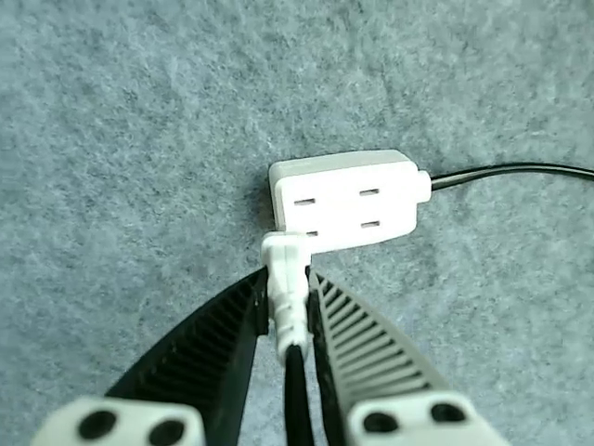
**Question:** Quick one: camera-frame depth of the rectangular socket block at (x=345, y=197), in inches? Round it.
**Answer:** 5 in

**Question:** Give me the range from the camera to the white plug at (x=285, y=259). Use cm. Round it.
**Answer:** 13 cm

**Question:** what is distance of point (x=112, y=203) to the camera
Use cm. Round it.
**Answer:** 15 cm

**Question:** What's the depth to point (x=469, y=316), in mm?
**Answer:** 192 mm

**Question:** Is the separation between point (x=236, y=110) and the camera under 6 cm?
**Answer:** Nope

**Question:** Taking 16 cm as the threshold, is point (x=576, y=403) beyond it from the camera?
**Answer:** Yep

